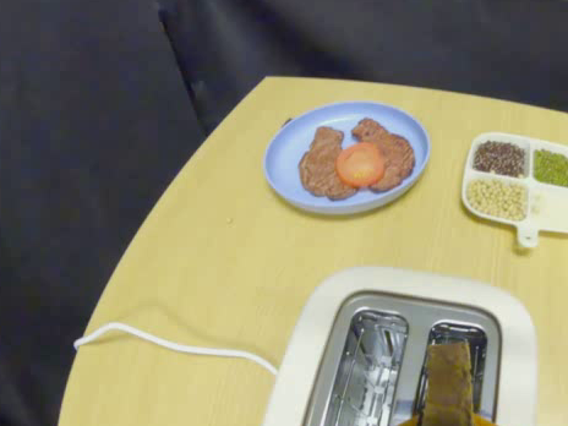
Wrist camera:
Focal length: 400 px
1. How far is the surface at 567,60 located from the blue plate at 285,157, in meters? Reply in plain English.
The surface at 567,60 and the blue plate at 285,157 sit about 0.519 meters from each other.
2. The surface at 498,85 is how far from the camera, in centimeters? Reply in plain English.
Along the camera's viewing axis, the surface at 498,85 is 61.3 centimeters out.
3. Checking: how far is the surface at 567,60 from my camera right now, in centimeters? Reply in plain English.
The camera is separated from the surface at 567,60 by 51.2 centimeters.
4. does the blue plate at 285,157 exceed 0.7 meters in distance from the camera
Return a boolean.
false
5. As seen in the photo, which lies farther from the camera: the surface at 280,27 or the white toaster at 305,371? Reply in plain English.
Of the surface at 280,27 and the white toaster at 305,371, the more remote from the camera is the surface at 280,27.
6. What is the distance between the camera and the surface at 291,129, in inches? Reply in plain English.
The surface at 291,129 sits 20.5 inches from the camera.
